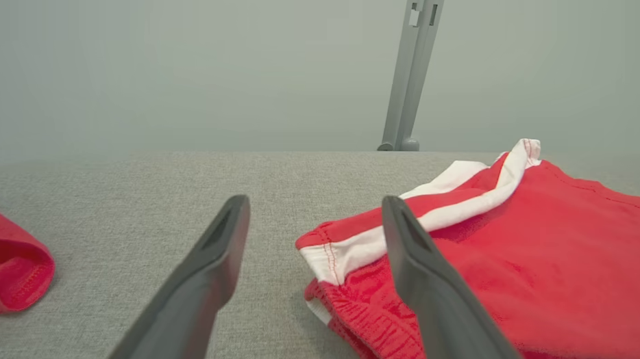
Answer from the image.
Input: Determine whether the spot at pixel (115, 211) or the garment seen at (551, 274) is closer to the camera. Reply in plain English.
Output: Measured from the camera, the closer of the spot at pixel (115, 211) and the garment seen at (551, 274) is the garment seen at (551, 274).
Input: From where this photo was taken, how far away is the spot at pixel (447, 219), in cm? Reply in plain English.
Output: From the lens, the spot at pixel (447, 219) is about 21.1 centimeters away.
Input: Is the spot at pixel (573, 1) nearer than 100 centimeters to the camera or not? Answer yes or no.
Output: yes
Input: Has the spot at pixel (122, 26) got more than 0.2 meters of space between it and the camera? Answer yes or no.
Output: yes
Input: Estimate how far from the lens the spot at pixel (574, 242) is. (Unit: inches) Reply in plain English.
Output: The spot at pixel (574, 242) sits 8.7 inches from the camera.
